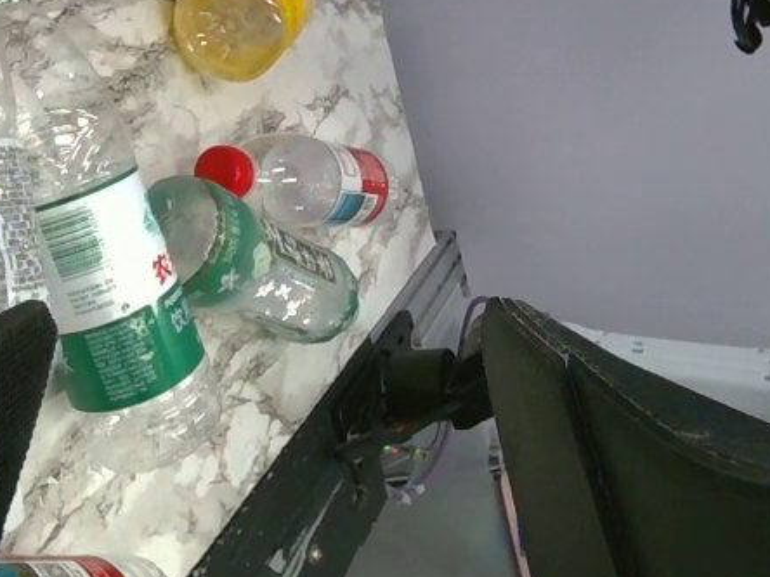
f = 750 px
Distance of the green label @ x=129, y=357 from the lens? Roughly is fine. 31 cm
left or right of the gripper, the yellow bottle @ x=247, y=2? left
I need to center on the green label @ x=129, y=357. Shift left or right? left
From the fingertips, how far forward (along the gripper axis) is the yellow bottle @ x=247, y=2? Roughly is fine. 29 cm
